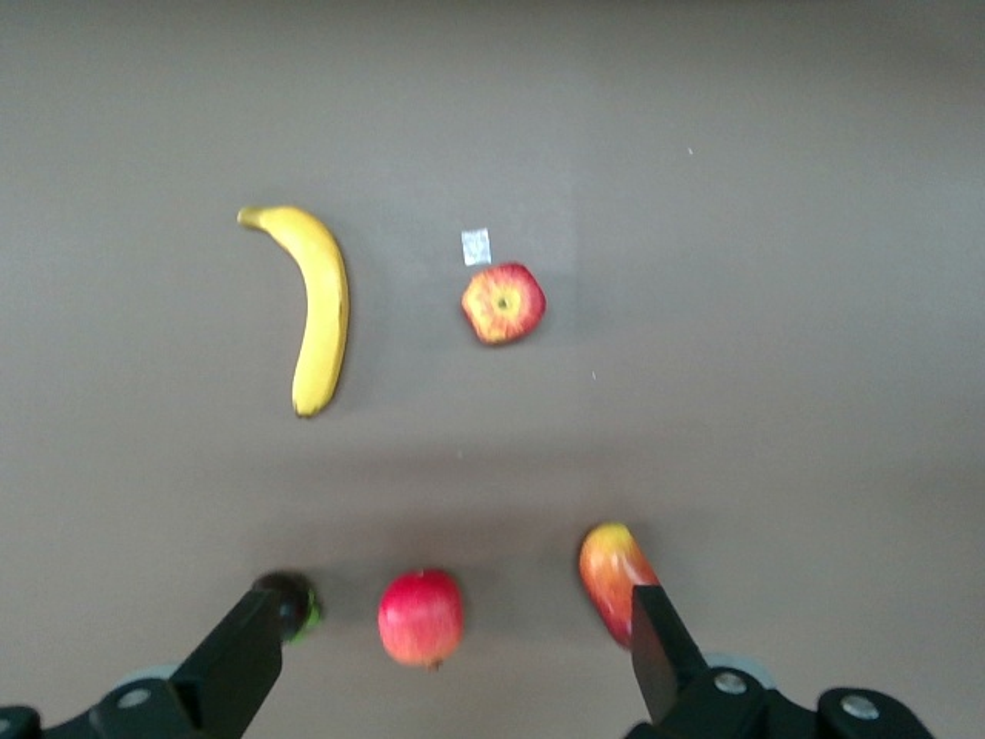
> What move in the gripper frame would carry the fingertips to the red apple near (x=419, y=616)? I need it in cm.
Move 5.6 centimeters to the left, 17.0 centimeters down and 32.5 centimeters forward.
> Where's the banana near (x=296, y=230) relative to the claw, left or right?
Hmm, left.
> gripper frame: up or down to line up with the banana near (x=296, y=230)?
To aim directly at the banana near (x=296, y=230), the end effector must shift, in its own frame, up.
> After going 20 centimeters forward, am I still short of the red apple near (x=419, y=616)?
yes
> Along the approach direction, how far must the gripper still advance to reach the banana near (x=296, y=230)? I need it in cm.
Around 36.1 centimeters to go.
